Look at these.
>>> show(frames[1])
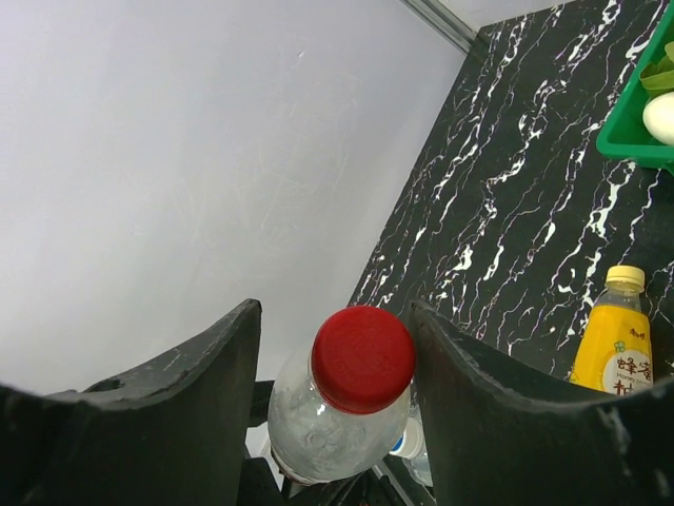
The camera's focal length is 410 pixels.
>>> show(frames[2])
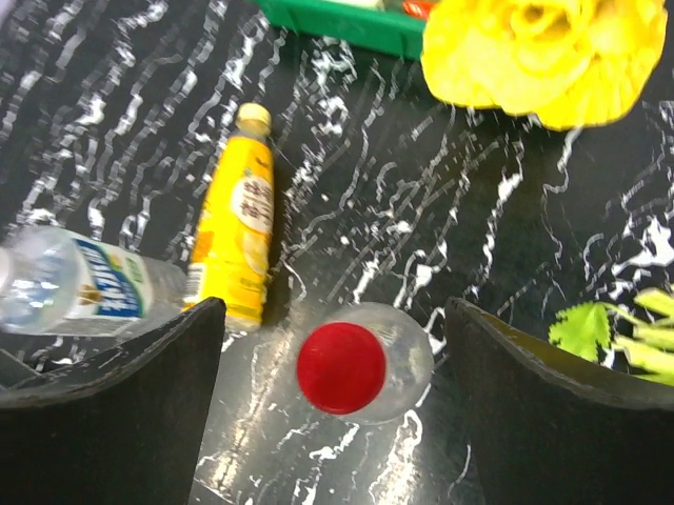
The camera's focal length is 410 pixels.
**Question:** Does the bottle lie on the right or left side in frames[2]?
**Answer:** left

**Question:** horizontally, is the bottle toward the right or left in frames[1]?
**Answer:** right

